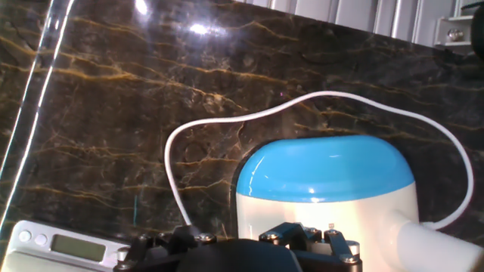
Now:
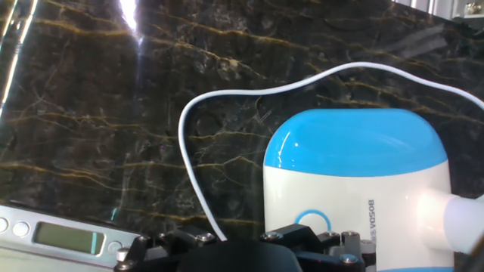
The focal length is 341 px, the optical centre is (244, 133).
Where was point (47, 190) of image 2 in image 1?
[62, 207]
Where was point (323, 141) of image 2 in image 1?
[294, 168]
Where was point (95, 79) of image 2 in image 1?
[100, 116]
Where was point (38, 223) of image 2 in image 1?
[55, 235]
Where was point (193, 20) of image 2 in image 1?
[183, 61]
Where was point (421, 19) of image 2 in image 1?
[401, 48]
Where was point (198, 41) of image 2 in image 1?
[187, 80]
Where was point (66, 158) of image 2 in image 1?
[77, 182]
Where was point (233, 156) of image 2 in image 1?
[216, 180]
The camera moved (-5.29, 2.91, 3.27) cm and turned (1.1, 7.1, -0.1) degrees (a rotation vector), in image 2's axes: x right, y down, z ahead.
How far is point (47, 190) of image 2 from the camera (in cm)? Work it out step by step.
Same point in image 1: (62, 207)
Lens distortion: small
Without the rotation = (62, 207) rotated by (-1.1, -7.1, 0.1) degrees = (2, 220)
Parallax in x = 2 - 47 = -45 px
Pixels from centre = 2 - 244 = -242 px
Depth = (focal length * move right - pixels from centre * move ahead) / parallax = (341 * (-5.29) - (-242) * 3.27) / (-45) = (-1803.89 - (-791.34)) / (-45) = -1012.55 / (-45) = 22.5 cm
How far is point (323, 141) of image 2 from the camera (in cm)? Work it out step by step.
Same point in image 1: (294, 168)
Lens distortion: small
Without the rotation = (294, 168) rotated by (-1.1, -7.1, 0.1) degrees = (251, 174)
Parallax in x = 251 - 323 = -72 px
Pixels from centre = 251 - 244 = 7 px
Depth = (focal length * move right - pixels from centre * move ahead) / parallax = (341 * (-5.29) - 7 * 3.27) / (-72) = (-1803.89 - 22.89) / (-72) = -1826.78 / (-72) = 25.4 cm
